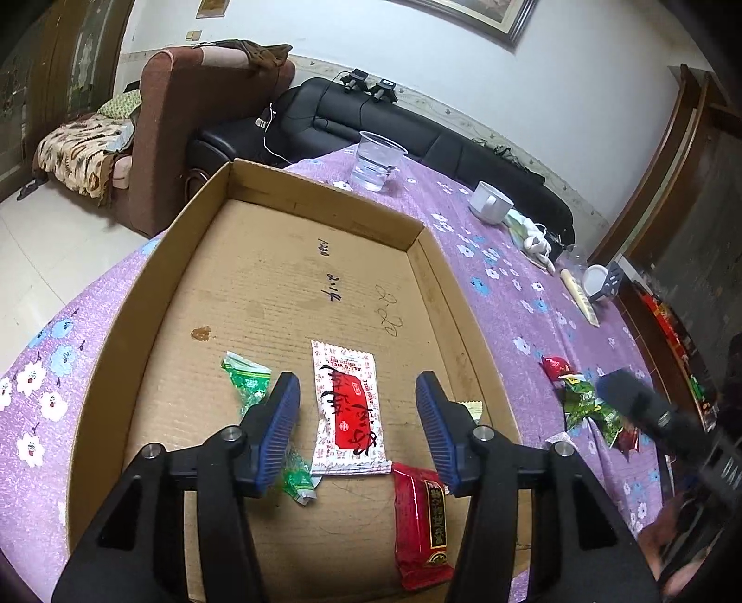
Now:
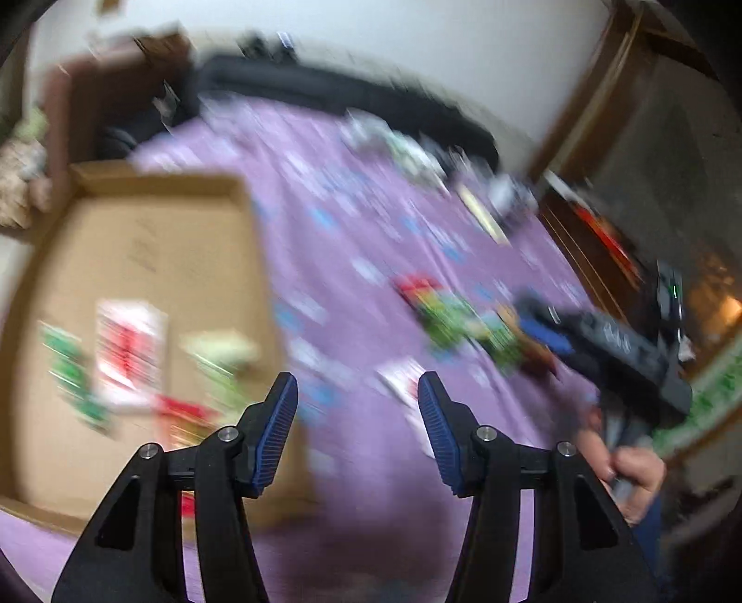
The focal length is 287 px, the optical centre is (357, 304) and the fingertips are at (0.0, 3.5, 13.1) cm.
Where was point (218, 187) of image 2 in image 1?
[400, 225]
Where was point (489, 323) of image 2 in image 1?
[601, 402]
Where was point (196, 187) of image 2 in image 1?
[374, 217]
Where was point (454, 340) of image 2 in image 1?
[582, 418]
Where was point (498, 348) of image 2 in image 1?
[609, 425]
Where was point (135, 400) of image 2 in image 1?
[365, 467]
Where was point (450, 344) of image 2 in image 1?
[579, 421]
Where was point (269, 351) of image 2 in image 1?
[498, 417]
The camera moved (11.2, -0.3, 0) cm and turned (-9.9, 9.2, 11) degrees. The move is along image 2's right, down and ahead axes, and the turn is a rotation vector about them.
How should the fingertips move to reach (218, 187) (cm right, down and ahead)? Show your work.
Same point in image 1: (400, 225)
Lens distortion: too large to triangulate
Depth by eye ≈ 25.4 cm
Right of the camera ≈ -14.3 cm
Down from the camera ≈ -12.1 cm
From the fingertips = (right, down, depth) - fingertips = (-14.3, -12.1, 25.4) - (0.0, 3.5, 13.1) = (-14.3, -15.6, 12.3) cm
Between the fingers? no
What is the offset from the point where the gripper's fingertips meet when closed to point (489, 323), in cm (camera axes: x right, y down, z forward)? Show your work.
Same point in image 1: (601, 402)
Lens distortion: too large to triangulate
Depth by eye ≈ 27.4 cm
Right of the camera ≈ 13.6 cm
Down from the camera ≈ 1.9 cm
From the fingertips = (right, down, depth) - fingertips = (13.6, 1.9, 27.4) - (0.0, 3.5, 13.1) = (13.6, -1.6, 14.3) cm
Between the fingers? no
